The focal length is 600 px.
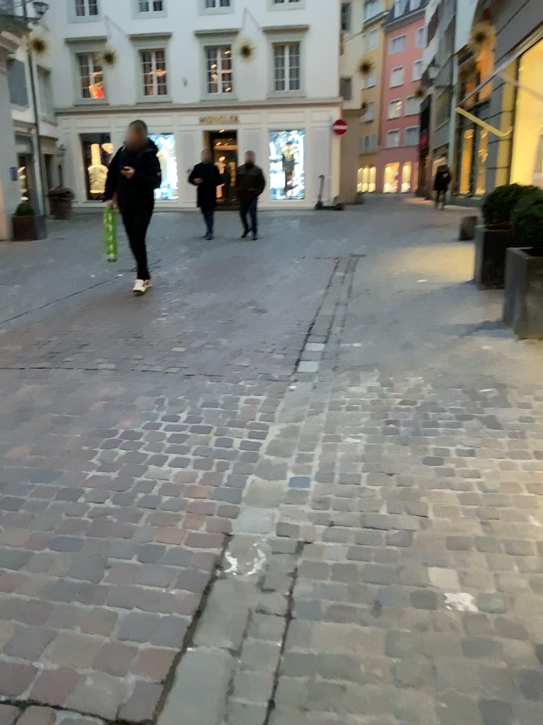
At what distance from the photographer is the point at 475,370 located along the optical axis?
3836 mm

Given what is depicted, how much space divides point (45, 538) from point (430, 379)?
2.45 metres

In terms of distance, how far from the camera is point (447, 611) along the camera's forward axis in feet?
5.83

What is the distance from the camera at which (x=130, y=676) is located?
1.56m

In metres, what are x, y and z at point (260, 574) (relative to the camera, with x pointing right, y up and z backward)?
(-0.03, -0.73, -1.99)

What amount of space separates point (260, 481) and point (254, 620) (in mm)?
828

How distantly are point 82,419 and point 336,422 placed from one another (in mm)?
1337

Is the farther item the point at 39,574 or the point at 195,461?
the point at 195,461

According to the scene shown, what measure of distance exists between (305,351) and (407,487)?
80.3 inches

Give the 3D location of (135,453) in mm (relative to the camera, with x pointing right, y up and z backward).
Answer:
(-623, -456, -2781)

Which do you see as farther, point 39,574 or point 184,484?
point 184,484

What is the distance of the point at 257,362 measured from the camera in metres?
4.14

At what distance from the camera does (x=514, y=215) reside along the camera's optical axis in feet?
15.2

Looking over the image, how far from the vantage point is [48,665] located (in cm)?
159

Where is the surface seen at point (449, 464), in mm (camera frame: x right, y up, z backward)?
(791, -484, -2648)

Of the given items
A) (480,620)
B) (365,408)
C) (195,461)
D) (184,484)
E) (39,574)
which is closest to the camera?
(480,620)

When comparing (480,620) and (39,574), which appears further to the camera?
(39,574)

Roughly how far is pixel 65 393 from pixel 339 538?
6.65ft

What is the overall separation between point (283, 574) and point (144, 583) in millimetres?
449

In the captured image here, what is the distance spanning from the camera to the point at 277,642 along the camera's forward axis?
1.69 metres

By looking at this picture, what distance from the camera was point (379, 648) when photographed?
64.9 inches

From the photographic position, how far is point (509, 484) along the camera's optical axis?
2449 mm

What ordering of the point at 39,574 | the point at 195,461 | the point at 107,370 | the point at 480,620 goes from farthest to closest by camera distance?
the point at 107,370
the point at 195,461
the point at 39,574
the point at 480,620
